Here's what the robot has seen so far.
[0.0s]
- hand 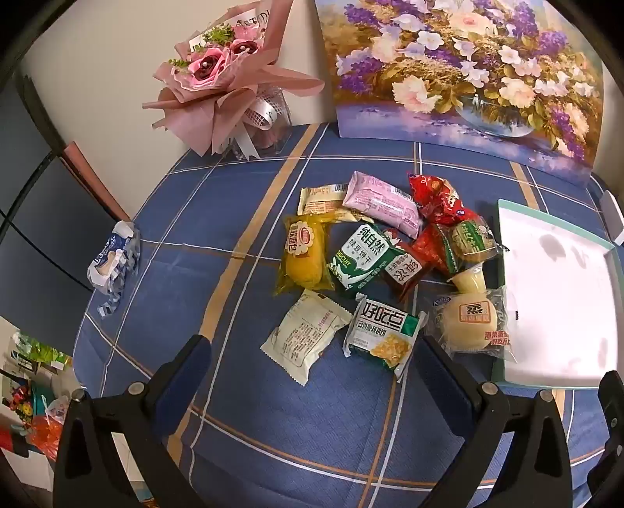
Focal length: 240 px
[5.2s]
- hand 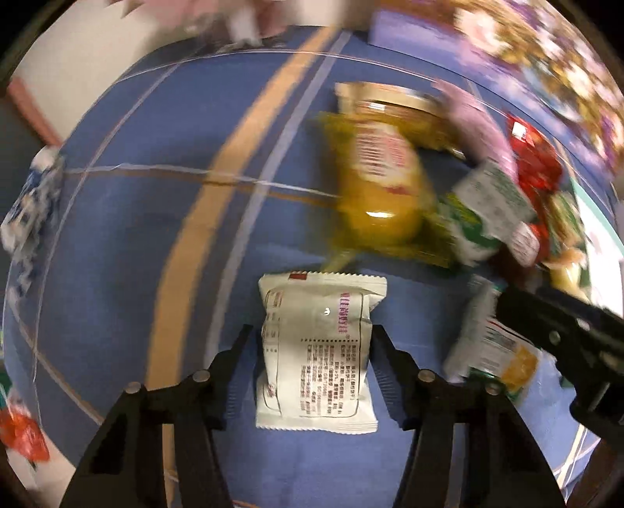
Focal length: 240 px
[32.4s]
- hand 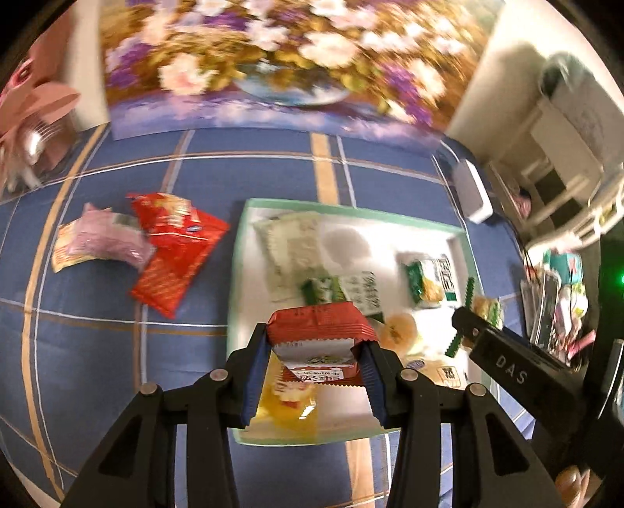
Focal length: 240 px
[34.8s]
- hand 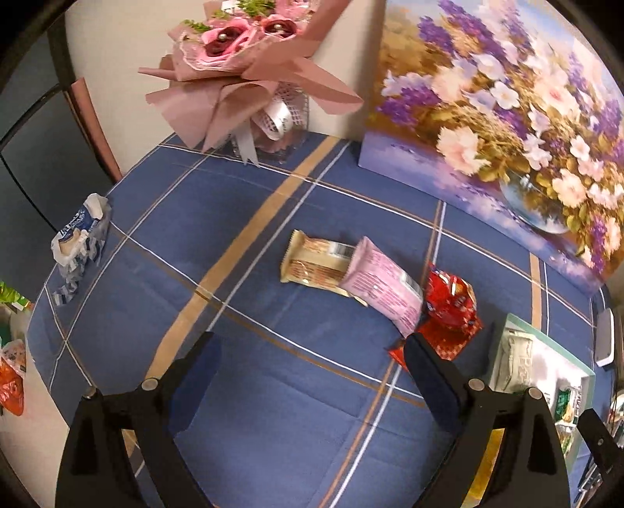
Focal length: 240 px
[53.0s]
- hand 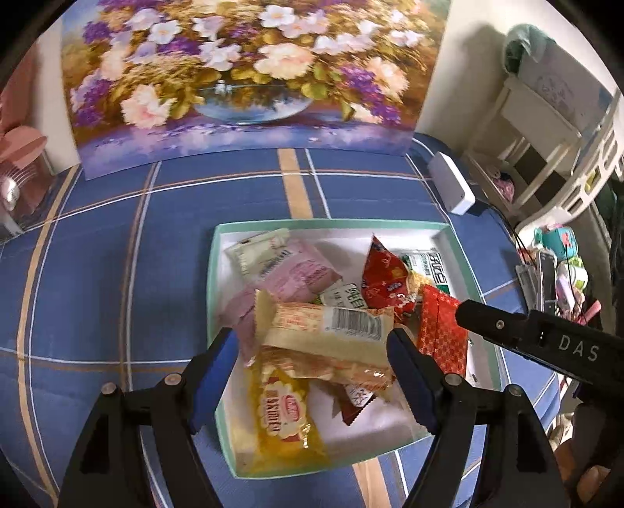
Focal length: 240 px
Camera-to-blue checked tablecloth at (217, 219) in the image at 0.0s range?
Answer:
~36.4 centimeters
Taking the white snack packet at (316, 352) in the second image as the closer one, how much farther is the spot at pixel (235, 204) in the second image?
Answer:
~4.3 centimeters
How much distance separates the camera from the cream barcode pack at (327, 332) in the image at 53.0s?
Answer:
~13.1 centimeters
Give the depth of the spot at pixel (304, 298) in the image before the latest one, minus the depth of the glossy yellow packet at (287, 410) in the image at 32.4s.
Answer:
11.1 centimeters
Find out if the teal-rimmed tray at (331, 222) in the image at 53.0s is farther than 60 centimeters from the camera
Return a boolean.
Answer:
false
